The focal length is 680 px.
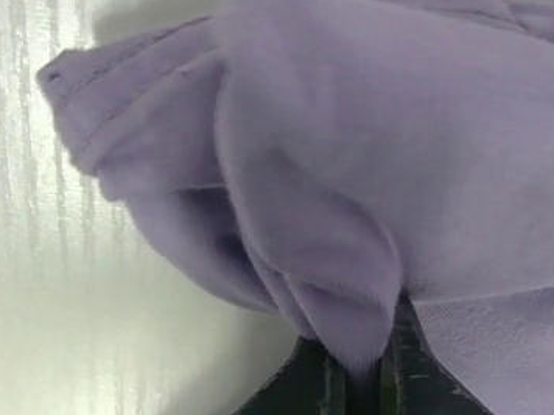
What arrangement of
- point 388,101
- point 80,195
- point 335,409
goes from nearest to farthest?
point 335,409
point 388,101
point 80,195

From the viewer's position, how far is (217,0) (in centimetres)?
12.2

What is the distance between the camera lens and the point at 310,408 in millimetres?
86

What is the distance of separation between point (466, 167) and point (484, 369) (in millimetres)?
53

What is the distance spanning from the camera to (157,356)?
0.15 m

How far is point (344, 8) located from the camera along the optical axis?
0.368 ft

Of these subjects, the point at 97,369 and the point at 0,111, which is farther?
the point at 97,369

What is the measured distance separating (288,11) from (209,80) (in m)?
0.02

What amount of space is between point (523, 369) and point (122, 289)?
8.8 centimetres

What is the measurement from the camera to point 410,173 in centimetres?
11.4

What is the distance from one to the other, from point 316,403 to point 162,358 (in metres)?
0.07

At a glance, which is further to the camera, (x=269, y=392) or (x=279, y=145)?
(x=279, y=145)

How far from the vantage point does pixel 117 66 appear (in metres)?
0.12

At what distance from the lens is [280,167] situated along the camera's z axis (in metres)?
0.12

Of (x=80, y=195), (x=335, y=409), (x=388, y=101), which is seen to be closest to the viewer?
(x=335, y=409)

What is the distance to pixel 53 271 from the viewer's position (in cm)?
14.4

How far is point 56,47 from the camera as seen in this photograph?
12.5cm

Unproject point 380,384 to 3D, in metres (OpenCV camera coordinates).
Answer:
(0.015, 0.025, 0.093)

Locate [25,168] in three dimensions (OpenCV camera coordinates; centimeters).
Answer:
(-4.6, -0.7, 13.4)

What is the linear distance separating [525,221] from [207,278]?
6.1cm

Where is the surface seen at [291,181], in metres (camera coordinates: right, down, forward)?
(0.003, -0.004, 0.116)

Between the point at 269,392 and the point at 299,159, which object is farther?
the point at 299,159
